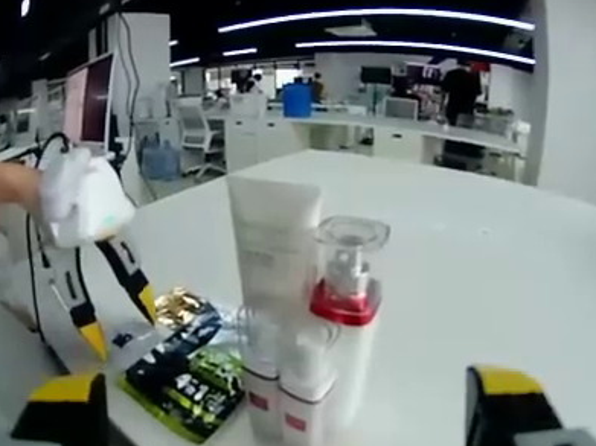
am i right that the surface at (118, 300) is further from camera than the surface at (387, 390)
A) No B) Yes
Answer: B
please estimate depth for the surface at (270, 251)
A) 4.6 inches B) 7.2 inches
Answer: B
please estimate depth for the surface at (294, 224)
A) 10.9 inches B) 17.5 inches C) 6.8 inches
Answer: C
